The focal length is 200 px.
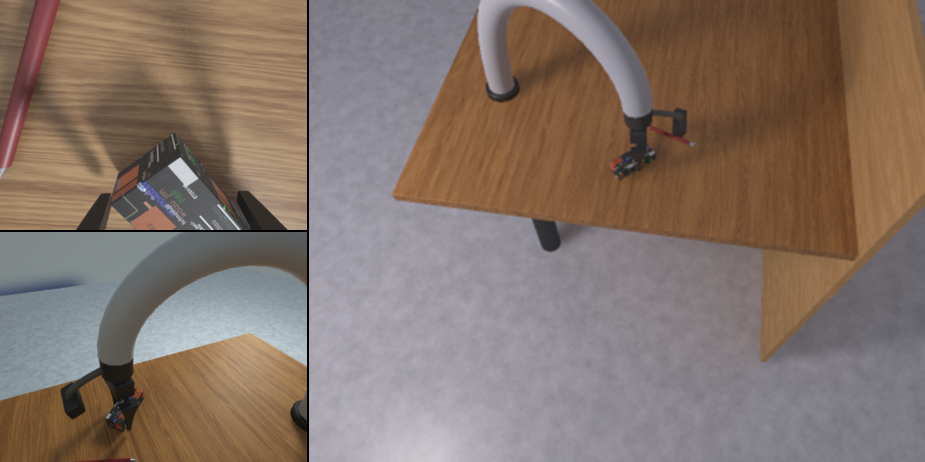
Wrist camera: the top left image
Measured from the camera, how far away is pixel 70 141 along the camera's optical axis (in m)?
0.122

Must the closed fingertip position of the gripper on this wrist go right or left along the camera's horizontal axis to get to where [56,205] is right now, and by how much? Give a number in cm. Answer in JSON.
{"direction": "left", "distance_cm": 7.7}

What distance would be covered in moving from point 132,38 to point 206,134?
68 mm

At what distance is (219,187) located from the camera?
127 mm

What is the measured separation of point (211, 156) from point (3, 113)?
12.5 centimetres

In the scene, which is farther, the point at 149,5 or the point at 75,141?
the point at 75,141

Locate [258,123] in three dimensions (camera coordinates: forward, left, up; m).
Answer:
(0.119, -0.061, -0.005)

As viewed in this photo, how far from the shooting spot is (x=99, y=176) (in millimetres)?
130

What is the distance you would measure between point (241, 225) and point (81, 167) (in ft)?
0.316

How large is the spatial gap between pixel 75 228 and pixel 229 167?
0.113 meters

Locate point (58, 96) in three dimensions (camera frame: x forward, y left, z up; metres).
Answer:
(0.114, 0.053, 0.010)

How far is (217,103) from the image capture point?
11.6 centimetres

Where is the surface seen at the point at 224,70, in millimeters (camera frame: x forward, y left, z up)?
(110, -38, 24)

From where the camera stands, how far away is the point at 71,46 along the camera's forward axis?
4.19 inches

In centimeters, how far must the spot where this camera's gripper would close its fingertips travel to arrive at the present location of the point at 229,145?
4.6

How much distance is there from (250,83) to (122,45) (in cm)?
7.3

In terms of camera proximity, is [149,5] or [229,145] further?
[229,145]

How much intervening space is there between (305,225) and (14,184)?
19.8 centimetres

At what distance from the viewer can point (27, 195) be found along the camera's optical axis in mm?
133

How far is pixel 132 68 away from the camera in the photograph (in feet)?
0.360

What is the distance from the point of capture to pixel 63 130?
12.0 cm

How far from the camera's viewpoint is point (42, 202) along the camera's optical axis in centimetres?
13.5

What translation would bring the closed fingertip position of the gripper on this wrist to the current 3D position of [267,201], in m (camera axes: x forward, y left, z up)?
(0.012, -0.063, -0.008)

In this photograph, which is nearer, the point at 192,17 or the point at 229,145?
the point at 192,17
